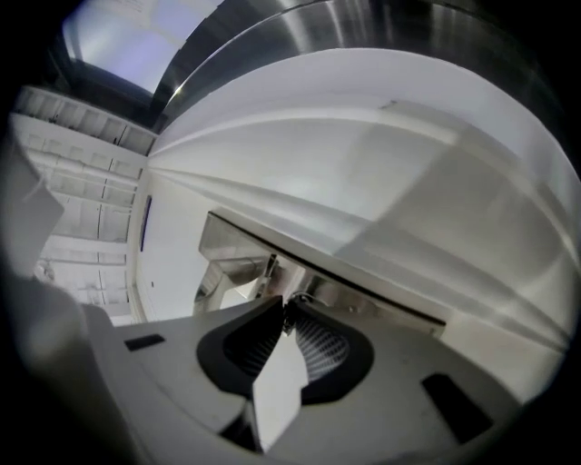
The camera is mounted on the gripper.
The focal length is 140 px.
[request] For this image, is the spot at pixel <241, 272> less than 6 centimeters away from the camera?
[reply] No.
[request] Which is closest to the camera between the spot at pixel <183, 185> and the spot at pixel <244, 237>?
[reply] The spot at pixel <244, 237>.
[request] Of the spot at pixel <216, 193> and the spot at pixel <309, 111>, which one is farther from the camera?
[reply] The spot at pixel <216, 193>.
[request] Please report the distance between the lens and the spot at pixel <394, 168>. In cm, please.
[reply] Around 6.7 centimeters.
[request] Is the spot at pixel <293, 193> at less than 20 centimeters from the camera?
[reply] Yes.
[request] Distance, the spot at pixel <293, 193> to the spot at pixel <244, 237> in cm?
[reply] Around 9.1 centimeters.
